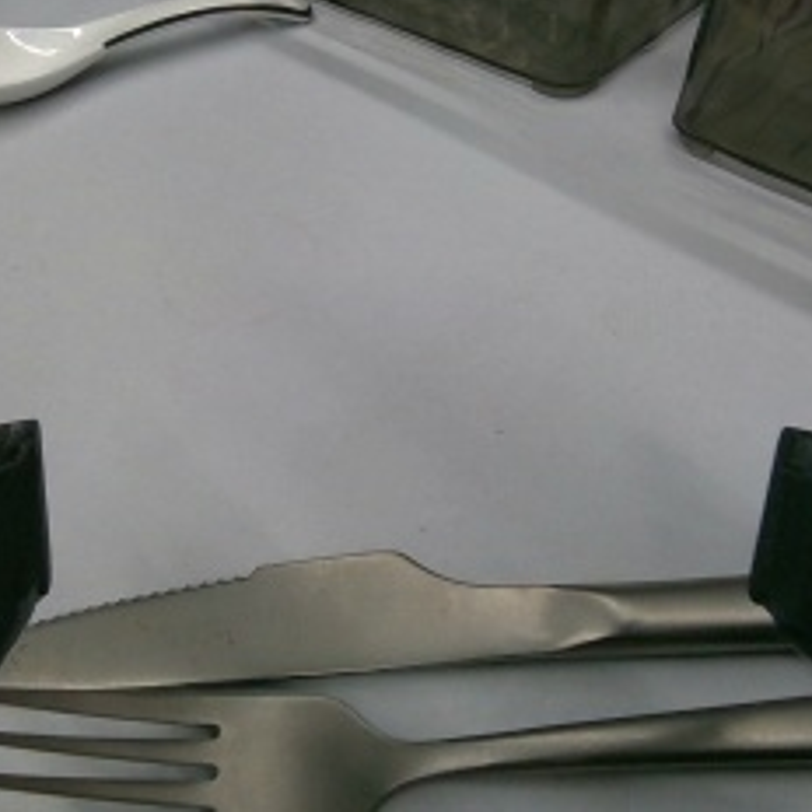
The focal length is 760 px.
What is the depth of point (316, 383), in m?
0.159
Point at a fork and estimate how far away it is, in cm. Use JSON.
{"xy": [288, 754], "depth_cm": 11.5}
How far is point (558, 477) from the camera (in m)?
0.138
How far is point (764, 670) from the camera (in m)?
0.114
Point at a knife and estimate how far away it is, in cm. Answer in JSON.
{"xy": [341, 614], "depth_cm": 12.8}
